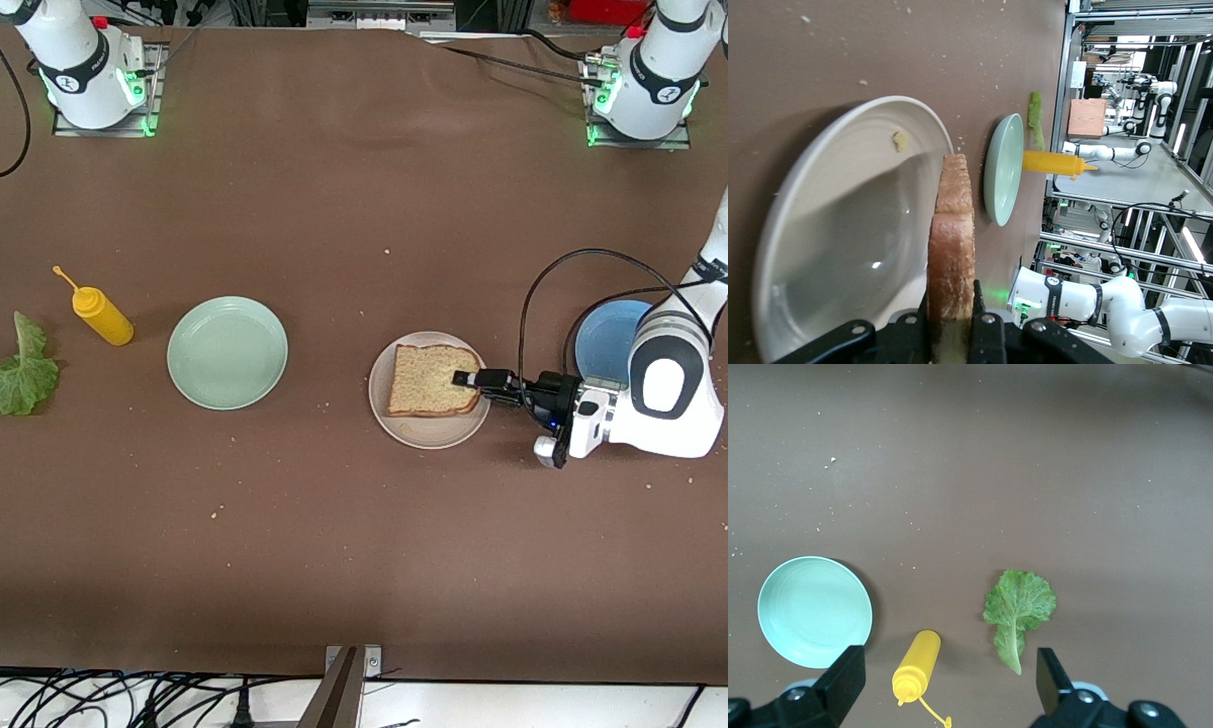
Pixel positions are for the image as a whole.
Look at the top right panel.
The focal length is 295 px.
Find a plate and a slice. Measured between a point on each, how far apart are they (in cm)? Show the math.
Plate: pixel (826, 227), depth ≈ 16.6 cm
Slice: pixel (953, 227), depth ≈ 12.3 cm
Gap across the image ≈ 7.5 cm
Depth gap = 16.6 - 12.3 = 4.3 cm
Total distance = √(gap across the image² + depth gap²) = √(7.5² + 4.3²) = 8.6 cm
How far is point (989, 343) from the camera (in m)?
0.096
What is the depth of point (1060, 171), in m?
0.653
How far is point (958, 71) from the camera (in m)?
0.324
